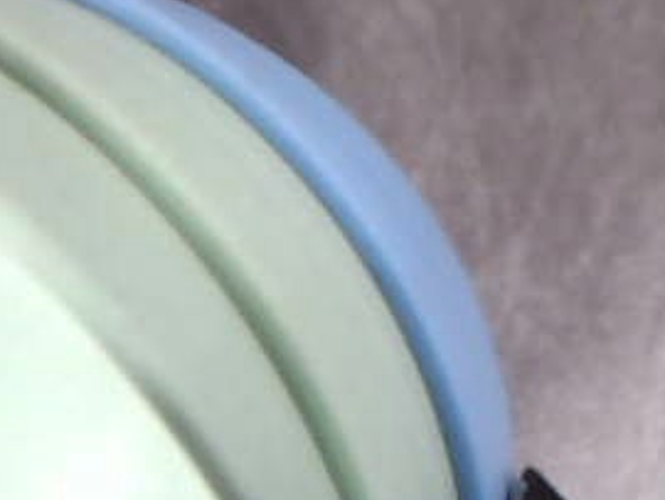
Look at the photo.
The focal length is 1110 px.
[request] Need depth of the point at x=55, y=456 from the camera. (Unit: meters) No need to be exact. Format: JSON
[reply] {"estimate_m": 0.16}
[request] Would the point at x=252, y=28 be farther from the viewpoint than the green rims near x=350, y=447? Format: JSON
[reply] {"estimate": true}
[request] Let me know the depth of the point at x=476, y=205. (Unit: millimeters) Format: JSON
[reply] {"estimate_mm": 190}
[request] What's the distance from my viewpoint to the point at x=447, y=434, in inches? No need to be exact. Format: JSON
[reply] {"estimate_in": 4}
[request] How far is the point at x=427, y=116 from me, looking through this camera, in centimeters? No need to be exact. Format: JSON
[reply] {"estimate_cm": 19}
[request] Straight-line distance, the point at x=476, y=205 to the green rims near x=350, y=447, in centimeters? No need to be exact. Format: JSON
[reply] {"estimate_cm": 10}
